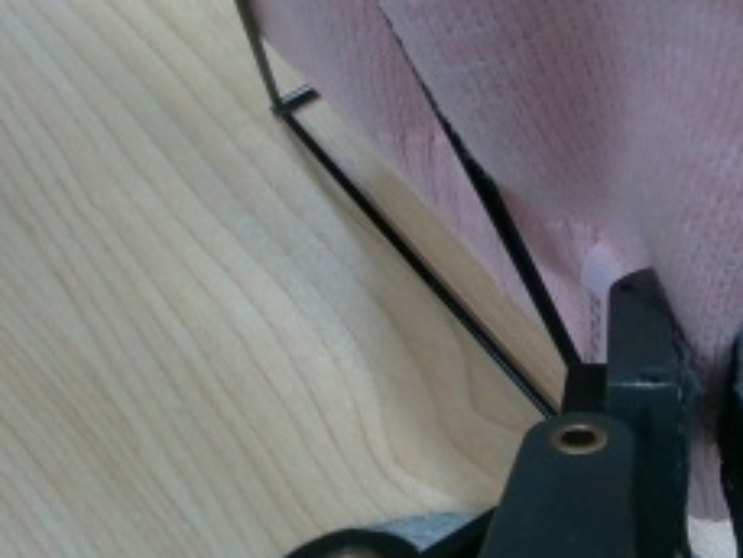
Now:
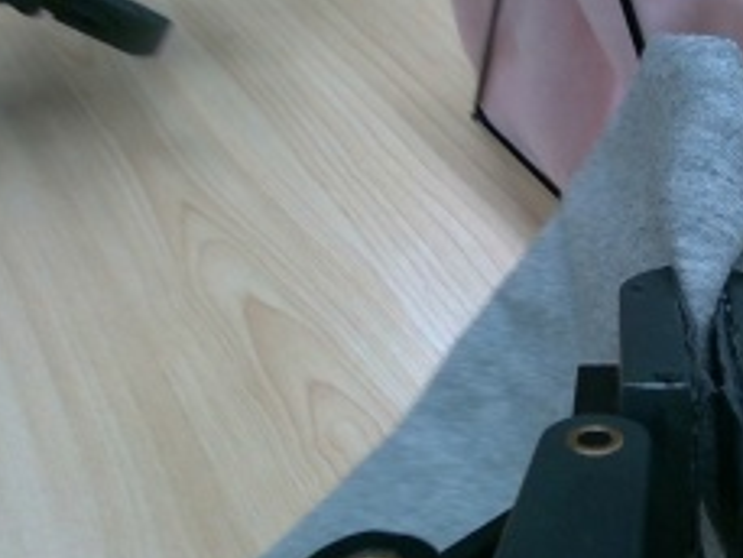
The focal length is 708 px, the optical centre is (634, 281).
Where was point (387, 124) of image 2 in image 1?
[142, 124]
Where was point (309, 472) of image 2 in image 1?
out of view
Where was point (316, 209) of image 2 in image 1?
[13, 271]
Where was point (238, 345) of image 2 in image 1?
out of view
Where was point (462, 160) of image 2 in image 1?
[253, 182]
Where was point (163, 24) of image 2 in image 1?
out of view
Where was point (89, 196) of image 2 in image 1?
out of view
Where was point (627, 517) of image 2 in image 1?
on the gripper
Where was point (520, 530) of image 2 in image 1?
on the gripper
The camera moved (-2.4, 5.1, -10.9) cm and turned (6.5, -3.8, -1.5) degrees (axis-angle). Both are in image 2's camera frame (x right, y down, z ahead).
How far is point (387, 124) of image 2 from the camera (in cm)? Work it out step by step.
Same point in image 1: (142, 124)
Lens distortion: small
Corrected for the turn = (142, 124) rotated by (-6.5, 3.8, 1.5) degrees = (220, 200)
Parallax in x = 220 - 387 = -167 px
Pixels from centre = 220 - 634 = -414 px
Depth = (focal length · move right - pixels from centre · move ahead) / parallax = (708 · (-2.4) - (-414) · (-10.9)) / (-167) = (-1699.2 - 4512.6) / (-167) = -6211.8 / (-167) = 37.2 cm
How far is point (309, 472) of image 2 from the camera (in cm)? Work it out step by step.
Same point in image 1: out of view, so can't triangulate
Estimated depth ≈ 25.9 cm
